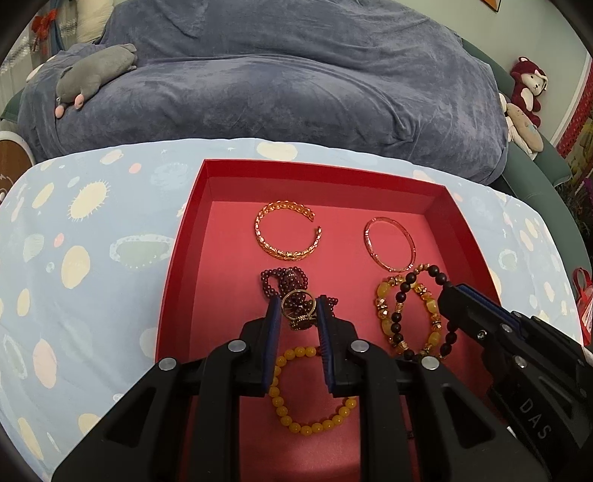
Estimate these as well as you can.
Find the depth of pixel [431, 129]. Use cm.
65.1 cm
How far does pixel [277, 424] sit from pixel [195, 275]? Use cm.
12.2 cm
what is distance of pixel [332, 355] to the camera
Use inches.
3.0 in
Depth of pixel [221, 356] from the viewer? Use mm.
72 mm
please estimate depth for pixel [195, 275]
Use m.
0.162 m
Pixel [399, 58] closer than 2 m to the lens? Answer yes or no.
Yes
